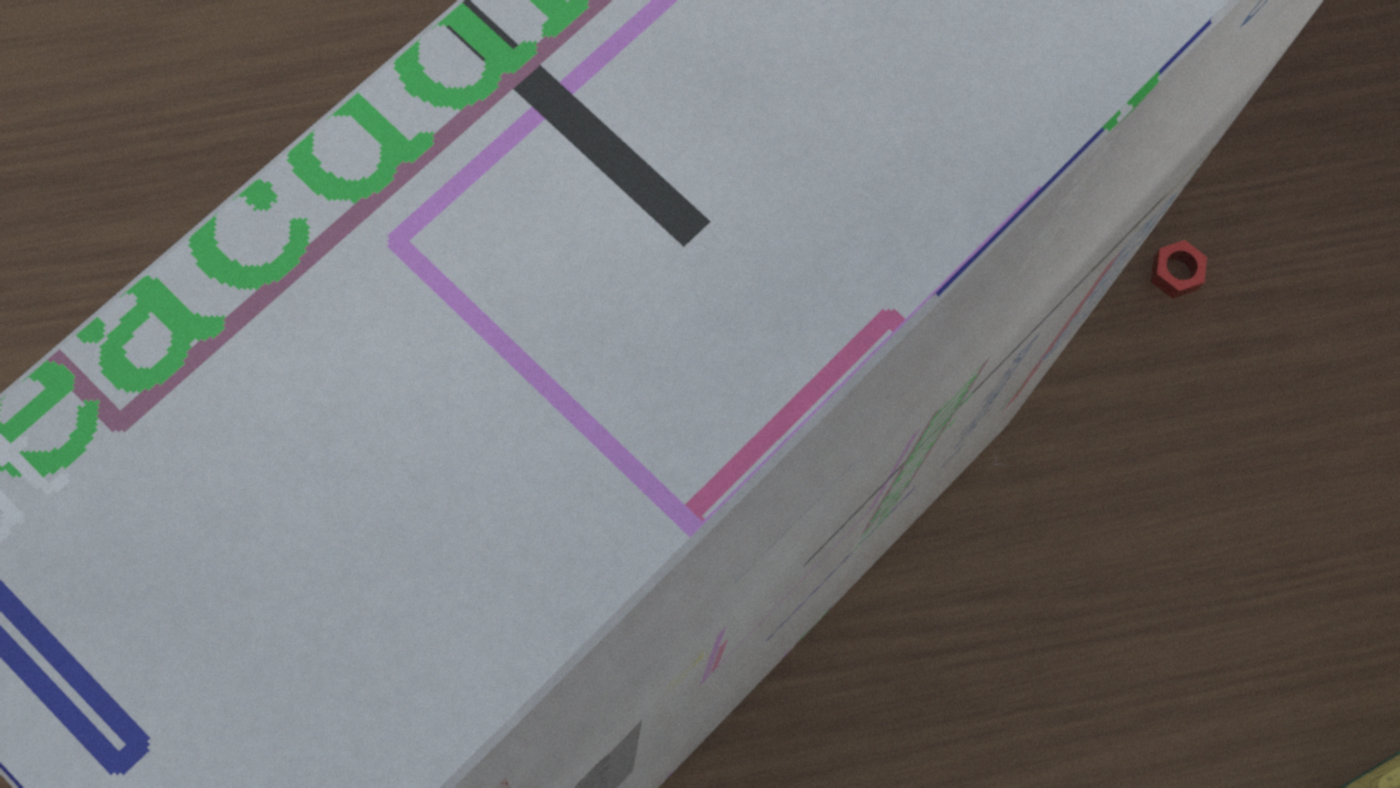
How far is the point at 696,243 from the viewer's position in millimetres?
186

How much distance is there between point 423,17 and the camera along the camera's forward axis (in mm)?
526

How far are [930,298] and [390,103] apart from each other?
0.187ft

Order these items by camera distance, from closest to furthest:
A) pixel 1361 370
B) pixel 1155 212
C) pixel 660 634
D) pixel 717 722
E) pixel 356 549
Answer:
pixel 356 549, pixel 660 634, pixel 1155 212, pixel 717 722, pixel 1361 370

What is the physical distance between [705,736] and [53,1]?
0.883ft

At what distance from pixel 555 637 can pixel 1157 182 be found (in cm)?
15.4

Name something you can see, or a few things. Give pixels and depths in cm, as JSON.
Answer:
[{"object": "nut", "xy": [1188, 259], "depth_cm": 51.3}]

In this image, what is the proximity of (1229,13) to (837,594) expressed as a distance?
274 mm

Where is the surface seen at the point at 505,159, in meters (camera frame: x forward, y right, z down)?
(0.187, -0.019, -0.023)

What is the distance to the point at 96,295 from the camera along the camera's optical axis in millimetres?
498

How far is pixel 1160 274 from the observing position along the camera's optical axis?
508mm

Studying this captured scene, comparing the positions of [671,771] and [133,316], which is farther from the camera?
[671,771]

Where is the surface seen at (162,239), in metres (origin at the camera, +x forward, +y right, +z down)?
(0.503, -0.143, -0.041)

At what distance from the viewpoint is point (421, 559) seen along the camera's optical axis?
0.575 ft

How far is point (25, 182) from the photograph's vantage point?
1.660ft

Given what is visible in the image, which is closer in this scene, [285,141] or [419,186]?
[419,186]

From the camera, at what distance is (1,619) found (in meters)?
0.171

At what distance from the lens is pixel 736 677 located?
1.259ft
